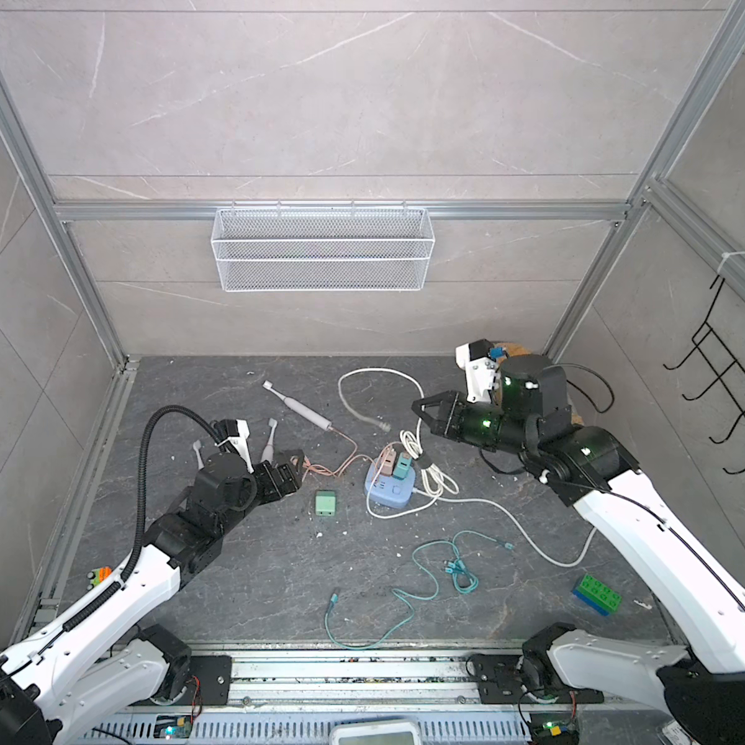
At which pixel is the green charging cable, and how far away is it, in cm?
(489, 536), 91.3 cm
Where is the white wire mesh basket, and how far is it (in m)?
(351, 256), 0.900 m
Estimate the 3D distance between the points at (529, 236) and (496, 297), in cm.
16.3
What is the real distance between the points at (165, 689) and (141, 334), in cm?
84.9
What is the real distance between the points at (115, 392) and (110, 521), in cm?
40.1
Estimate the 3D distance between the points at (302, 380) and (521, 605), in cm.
69.3
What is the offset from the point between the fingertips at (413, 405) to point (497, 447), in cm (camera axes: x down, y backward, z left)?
5.1, 12.5, -8.2
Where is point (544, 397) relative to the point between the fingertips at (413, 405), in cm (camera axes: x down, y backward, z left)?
-1.4, 20.7, -10.0
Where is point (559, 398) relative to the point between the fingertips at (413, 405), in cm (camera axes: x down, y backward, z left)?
-1.2, 19.5, -12.3
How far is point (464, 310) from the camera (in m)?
1.15
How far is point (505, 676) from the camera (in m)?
0.75
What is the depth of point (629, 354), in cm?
99.9
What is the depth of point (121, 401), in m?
1.17
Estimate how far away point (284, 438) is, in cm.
106.4
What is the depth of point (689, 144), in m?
0.83
